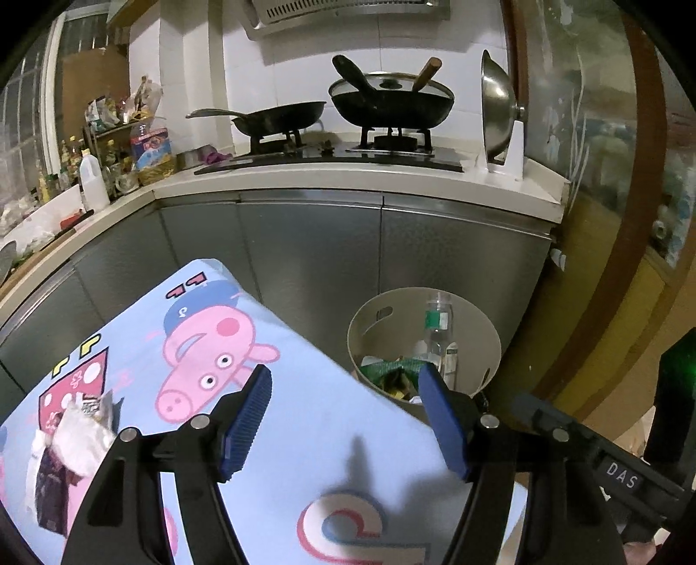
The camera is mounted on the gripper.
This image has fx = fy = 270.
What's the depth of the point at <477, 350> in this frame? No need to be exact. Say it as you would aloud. thirty-seven centimetres
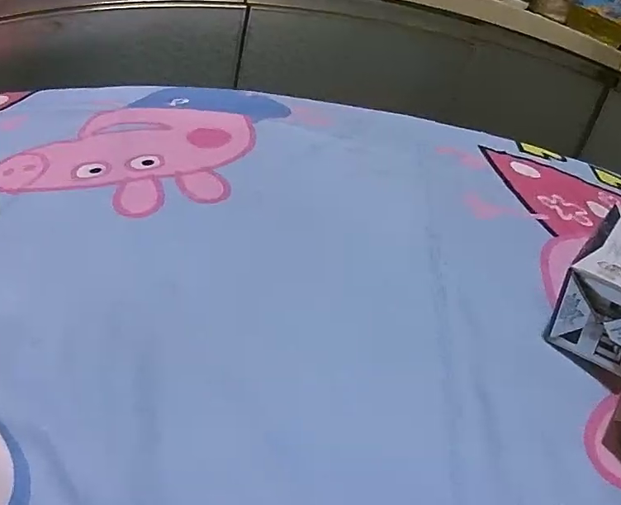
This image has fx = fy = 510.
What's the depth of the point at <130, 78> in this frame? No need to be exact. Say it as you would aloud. fifty-nine centimetres
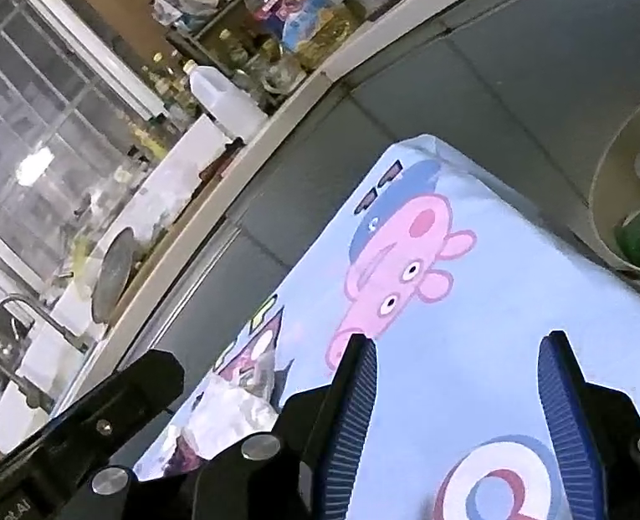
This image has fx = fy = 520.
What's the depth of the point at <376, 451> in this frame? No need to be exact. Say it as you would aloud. thirty-one centimetres
